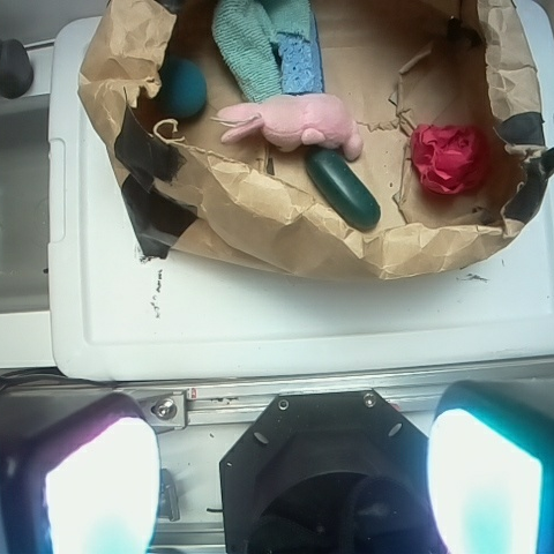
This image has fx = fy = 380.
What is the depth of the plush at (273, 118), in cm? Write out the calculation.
Real size ≈ 10.1 cm
Endpoints: (218, 111), (358, 129)
Size in pixels = sqrt((358 - 218)^2 + (129 - 111)^2) = 141 px
Depth = focal length * real size / size in pixels = 380 * 10.1 / 141 = 27.2 cm
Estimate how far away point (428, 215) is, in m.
0.285
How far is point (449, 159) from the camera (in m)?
0.243
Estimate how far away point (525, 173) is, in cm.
17.9
